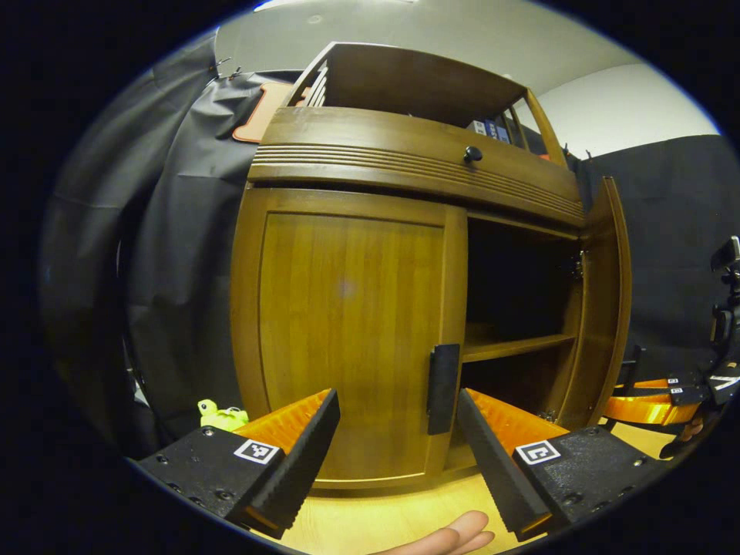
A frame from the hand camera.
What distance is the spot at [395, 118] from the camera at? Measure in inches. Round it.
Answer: 11
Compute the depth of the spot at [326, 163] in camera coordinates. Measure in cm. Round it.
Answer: 25
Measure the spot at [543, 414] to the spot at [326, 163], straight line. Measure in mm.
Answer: 659
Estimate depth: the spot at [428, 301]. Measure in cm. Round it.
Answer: 27
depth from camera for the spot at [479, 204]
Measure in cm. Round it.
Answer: 28
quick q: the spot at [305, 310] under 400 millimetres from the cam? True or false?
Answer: true
